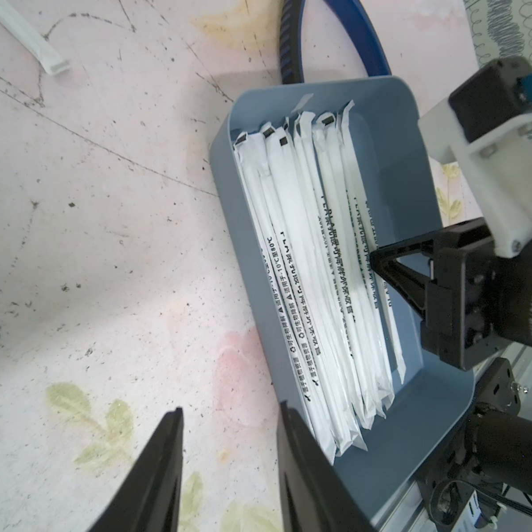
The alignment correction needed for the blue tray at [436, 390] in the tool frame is 7.4 in to the right and 5.4 in down.
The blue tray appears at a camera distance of 10.8 in.
